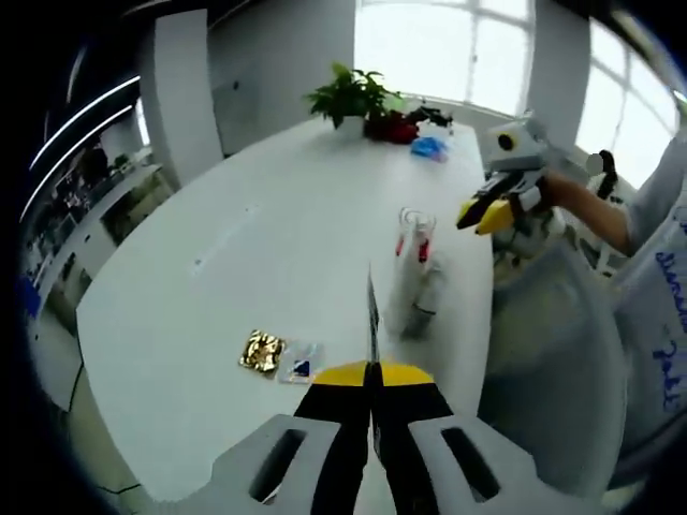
Prompt: Estimate depth: the green potted plant seen at (349, 97). [mm]
Response: 772

Prompt: which one is more distant the crumpled gold packet seen at (261, 350) or the surface at (271, 100)
Response: surface at (271, 100)

Prompt: depth of the white table seen at (268, 235)
[mm]
Response: 472

Prompt: Let me know the depth of the surface at (415, 372). [mm]
Response: 90

Prompt: Checking: how far is the crumpled gold packet seen at (261, 350) from the surface at (393, 369)? [mm]
Response: 271

